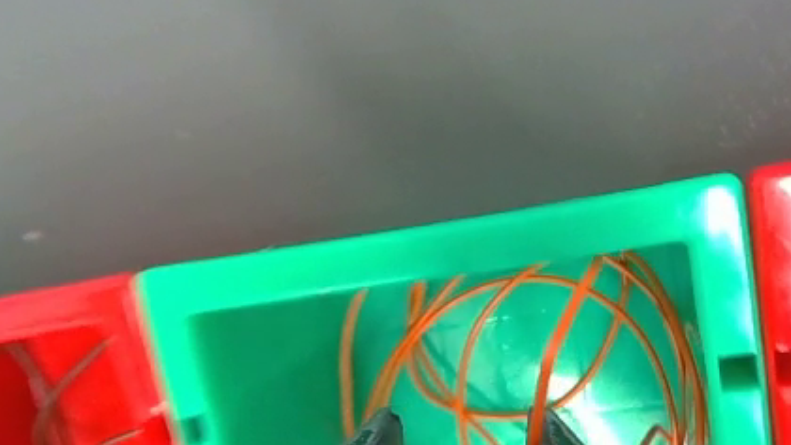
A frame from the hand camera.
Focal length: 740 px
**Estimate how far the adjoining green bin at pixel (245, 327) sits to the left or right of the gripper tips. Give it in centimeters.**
left by 4.9 cm

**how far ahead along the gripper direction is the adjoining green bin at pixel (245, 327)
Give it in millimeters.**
25 mm

